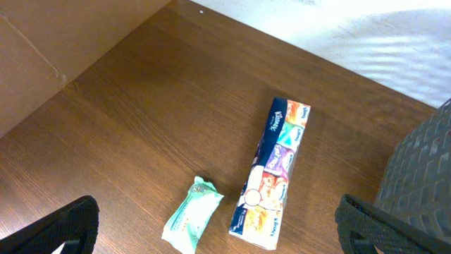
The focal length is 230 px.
- Coming at the pale green wipes packet @ column 185, row 225 from the side opposite the long colourful tissue pack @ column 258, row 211: is that the left or right in the camera image?
= left
- If the image were flipped horizontally, which would be further left, the long colourful tissue pack or the pale green wipes packet @ column 185, row 225?
= the long colourful tissue pack
